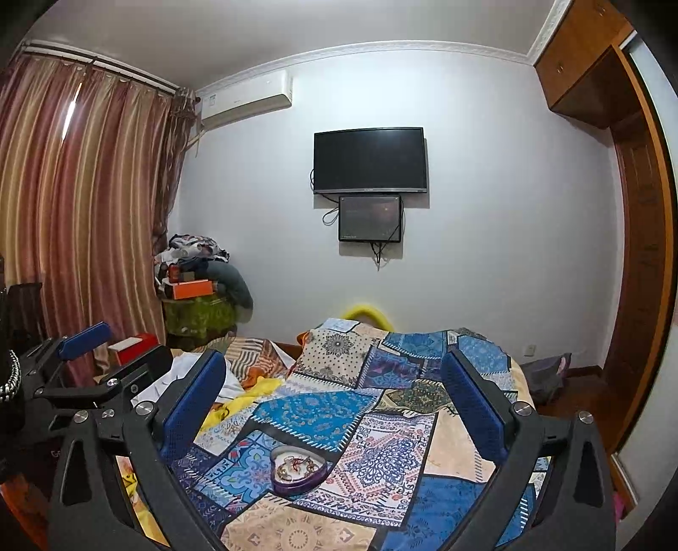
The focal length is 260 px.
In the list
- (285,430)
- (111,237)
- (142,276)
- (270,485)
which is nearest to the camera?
(270,485)

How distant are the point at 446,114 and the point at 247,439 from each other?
6.541 ft

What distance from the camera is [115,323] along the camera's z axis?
4.366 ft

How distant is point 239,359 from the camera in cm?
119.7

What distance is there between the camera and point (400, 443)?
396mm

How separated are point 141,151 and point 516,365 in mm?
2733

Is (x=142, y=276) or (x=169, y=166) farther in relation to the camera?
(x=169, y=166)

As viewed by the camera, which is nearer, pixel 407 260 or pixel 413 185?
pixel 413 185

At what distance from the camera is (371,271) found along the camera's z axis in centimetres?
172.8

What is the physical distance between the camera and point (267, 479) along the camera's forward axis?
0.34 metres

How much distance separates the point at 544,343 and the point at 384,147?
1.79 meters

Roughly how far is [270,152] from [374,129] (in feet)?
2.64

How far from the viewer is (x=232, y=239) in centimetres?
197.1

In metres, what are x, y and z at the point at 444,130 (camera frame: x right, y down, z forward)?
(0.721, -0.981, 1.474)

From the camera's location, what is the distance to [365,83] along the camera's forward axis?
1.55 m

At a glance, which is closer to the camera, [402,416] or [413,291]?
[402,416]

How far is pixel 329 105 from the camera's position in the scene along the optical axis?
1645 mm

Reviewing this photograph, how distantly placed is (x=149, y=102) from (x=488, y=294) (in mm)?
3092

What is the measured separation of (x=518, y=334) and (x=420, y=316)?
0.76 m

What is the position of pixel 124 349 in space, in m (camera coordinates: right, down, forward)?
(-1.036, 0.357, 0.917)

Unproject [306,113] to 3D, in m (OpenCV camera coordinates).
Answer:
(-0.230, -1.216, 1.697)

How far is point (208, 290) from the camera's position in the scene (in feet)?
5.30

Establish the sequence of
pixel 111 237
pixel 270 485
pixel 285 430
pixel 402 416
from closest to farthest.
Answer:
pixel 270 485
pixel 285 430
pixel 402 416
pixel 111 237
